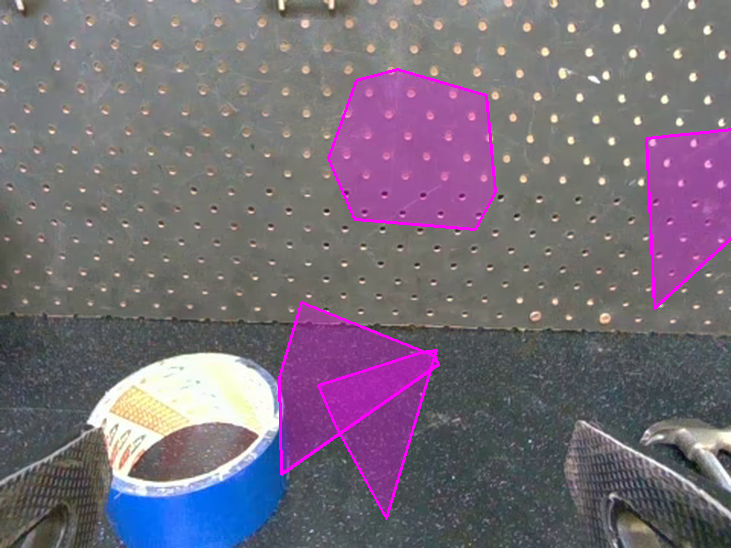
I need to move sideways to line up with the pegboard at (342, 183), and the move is 1.6 cm to the left.
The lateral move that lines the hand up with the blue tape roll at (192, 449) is 8.9 cm to the left.
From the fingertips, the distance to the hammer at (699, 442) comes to 27.2 cm.
